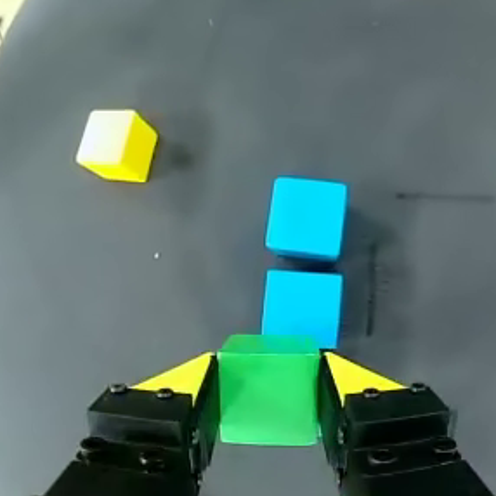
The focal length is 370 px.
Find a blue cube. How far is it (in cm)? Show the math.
Position in the image: (307, 207)
Edge pixels: (301, 257), (312, 179)
Size in the image = √((312 - 301)² + (257 - 179)²) = 79 px
True size ≈ 3.2 cm
Depth = focal length · true size / size in the image = 370 · 3.2 / 79 = 15.0 cm
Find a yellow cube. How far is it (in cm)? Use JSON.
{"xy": [118, 141], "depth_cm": 16.8}
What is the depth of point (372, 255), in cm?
17.1
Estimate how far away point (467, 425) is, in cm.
14.7
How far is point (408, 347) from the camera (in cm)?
16.0
